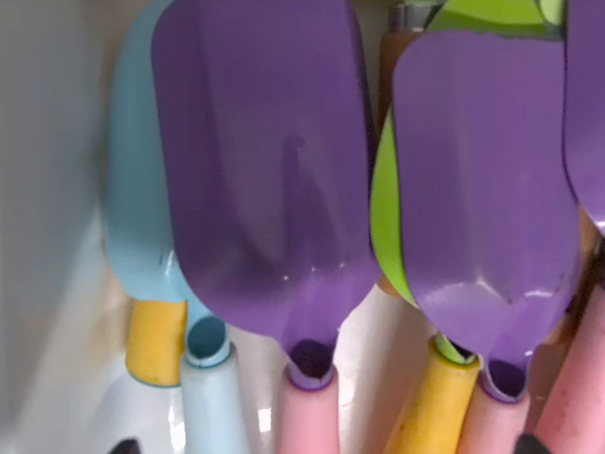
| depth offset the spot at (368, 218) relative to the spot at (18, 276) | 2.8 cm. |
| the spot at (154, 226) depth | 14.8 cm. |
| the spot at (150, 147) z-depth | 14.7 cm. |
| estimated depth of the spot at (200, 269) | 13.7 cm. |
| viewer distance to the spot at (532, 147) | 14.4 cm. |
| the spot at (281, 299) camera depth | 14.1 cm. |
